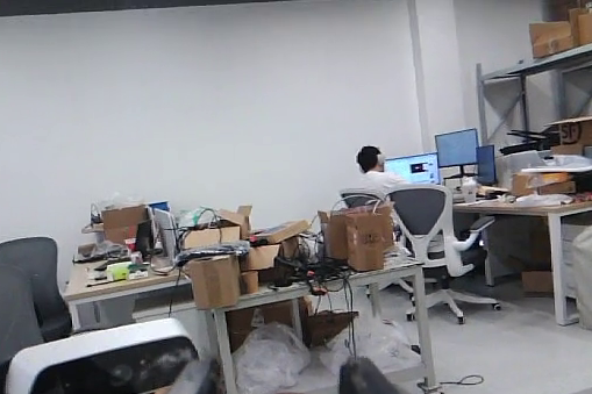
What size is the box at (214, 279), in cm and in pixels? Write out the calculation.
Actual size ~ 19.9 cm
Endpoints: (212, 258), (218, 307)
Size in pixels = sqrt((218 - 212)**2 + (307 - 258)**2) = 49 px
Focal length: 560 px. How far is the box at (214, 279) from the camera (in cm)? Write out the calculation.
Distance from the camera = focal length * actual size / size in pixels = 560 * 19.9 / 49 = 227.4 cm
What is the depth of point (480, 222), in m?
3.75
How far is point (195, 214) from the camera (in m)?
3.29
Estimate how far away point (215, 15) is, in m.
4.26
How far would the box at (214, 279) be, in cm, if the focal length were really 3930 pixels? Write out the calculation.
Distance from the camera = focal length * actual size / size in pixels = 3930 * 19.9 / 49 = 1596.1 cm
